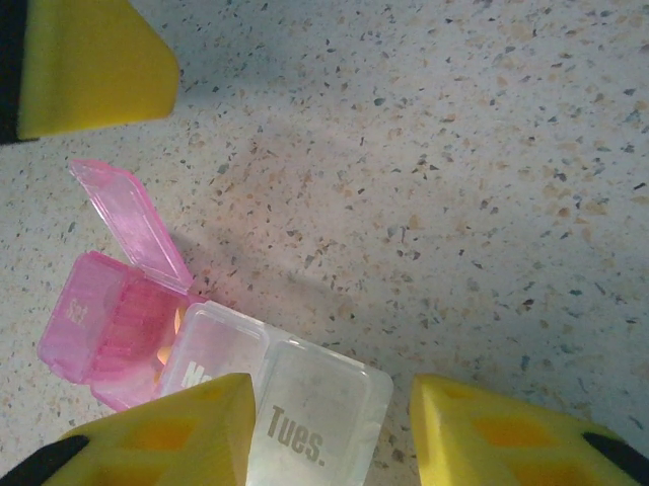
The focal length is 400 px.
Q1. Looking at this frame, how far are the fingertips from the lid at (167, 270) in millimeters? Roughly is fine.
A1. About 69 mm

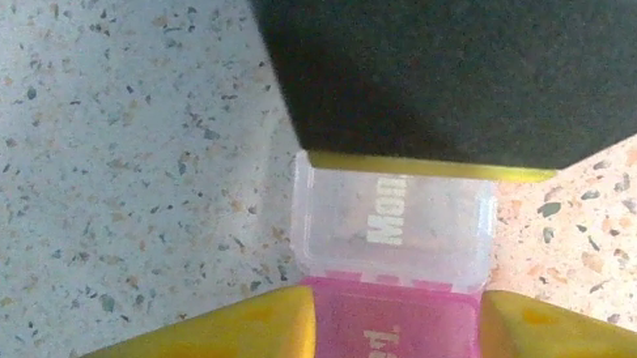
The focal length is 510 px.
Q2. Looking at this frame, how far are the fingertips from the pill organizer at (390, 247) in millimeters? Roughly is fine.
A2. About 14 mm

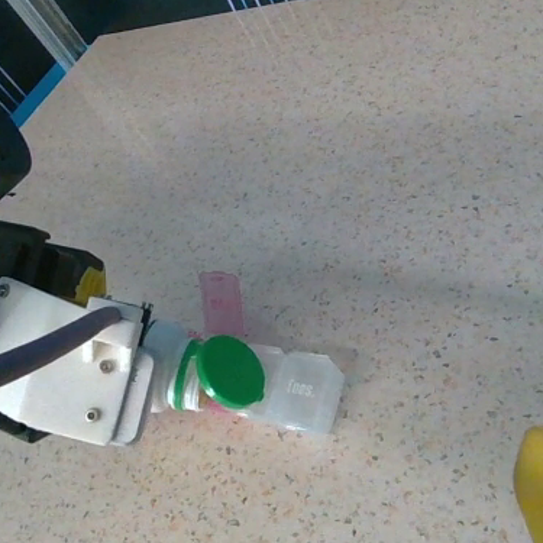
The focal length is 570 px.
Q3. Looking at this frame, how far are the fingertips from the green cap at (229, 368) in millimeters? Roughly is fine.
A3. About 190 mm

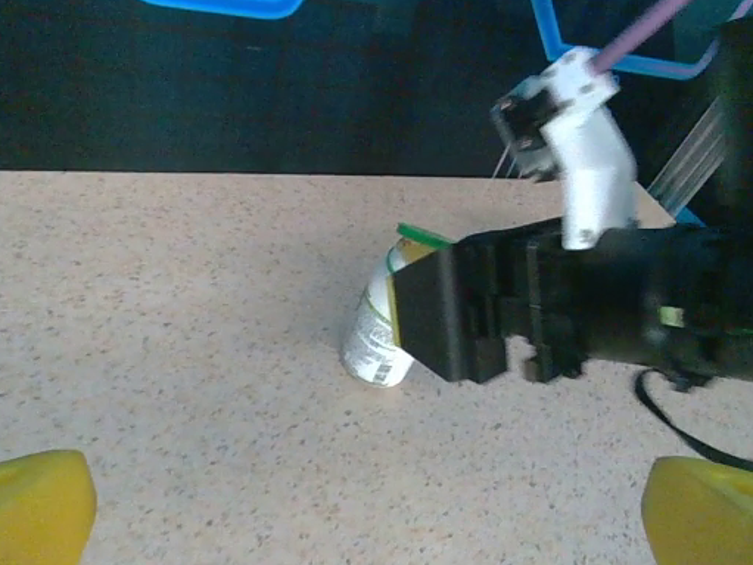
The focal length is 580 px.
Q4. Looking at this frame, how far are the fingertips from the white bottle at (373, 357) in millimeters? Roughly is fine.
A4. About 281 mm

